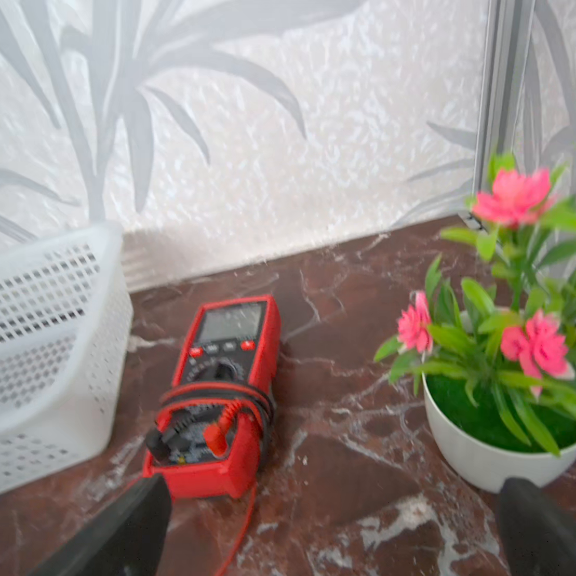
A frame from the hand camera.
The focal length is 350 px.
<question>Were the red multimeter at (226, 394) moved across to the gripper's other side, would it appear left of the gripper in the image?</question>
<answer>no</answer>
<question>If x increases rightward in the image, is the image x of the red multimeter at (226, 394) minus the image x of the potted plant at (518, 398) positive or negative?</question>
<answer>negative</answer>
<question>Does `assert z(the red multimeter at (226, 394)) >= z(the potted plant at (518, 398))` pass, with z the distance along the camera's optical axis?</question>
<answer>yes</answer>
